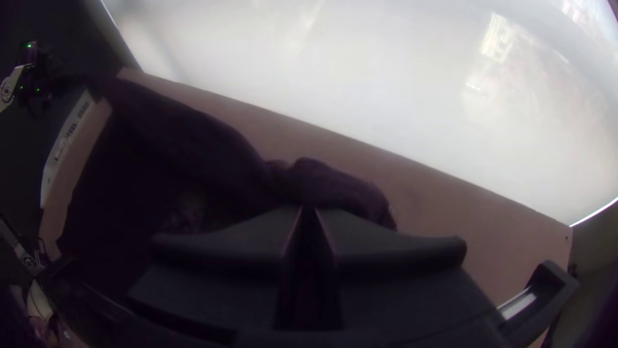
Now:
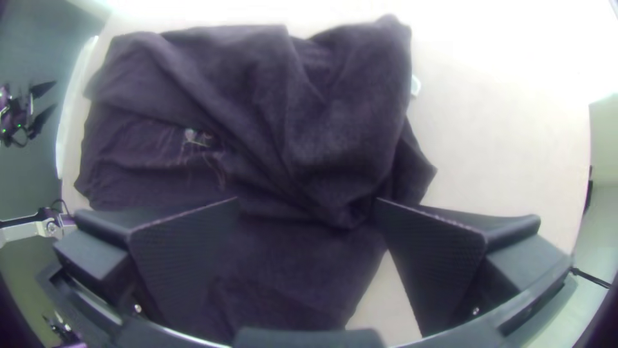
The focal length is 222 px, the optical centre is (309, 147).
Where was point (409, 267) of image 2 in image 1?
on the gripper
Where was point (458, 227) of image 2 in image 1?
on the gripper
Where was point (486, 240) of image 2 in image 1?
on the gripper
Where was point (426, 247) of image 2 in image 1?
on the gripper
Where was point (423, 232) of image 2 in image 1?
on the gripper
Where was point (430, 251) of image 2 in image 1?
on the gripper
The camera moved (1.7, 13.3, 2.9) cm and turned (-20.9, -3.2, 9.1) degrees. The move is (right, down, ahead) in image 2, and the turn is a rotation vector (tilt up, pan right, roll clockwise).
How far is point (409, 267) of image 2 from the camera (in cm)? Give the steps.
Same point in image 1: it moves with the camera, so can't triangulate
Depth by eye: about 7.3 cm
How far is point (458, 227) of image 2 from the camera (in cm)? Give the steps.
Same point in image 1: it moves with the camera, so can't triangulate
Depth by eye: about 4.8 cm
